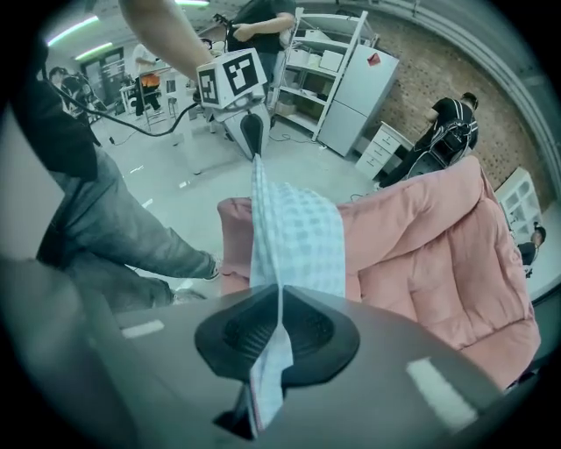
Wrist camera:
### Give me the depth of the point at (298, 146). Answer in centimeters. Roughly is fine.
approx. 160 cm

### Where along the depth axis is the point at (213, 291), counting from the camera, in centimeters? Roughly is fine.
approx. 62 cm

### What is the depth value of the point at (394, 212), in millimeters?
approx. 231 mm

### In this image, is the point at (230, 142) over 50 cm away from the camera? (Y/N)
Y

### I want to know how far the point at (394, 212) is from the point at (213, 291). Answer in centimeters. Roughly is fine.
approx. 84 cm

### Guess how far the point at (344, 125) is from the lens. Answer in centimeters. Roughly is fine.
approx. 144 cm

